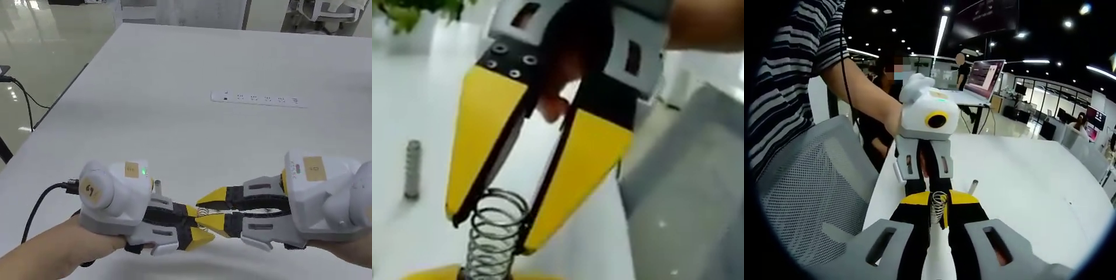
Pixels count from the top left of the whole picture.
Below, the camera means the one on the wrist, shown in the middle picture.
Question: Tell me how far into the scene the spot at pixel x=599, y=88 sits, measured from the camera. In cm, please.
Answer: 10.6 cm.

Question: The spot at pixel x=717, y=65 is how far from the camera? In cm, please.
Answer: 385.7 cm.

Question: Is the spot at pixel x=418, y=231 set back farther from the camera than the spot at pixel x=510, y=48? (Y/N)
Answer: Y.

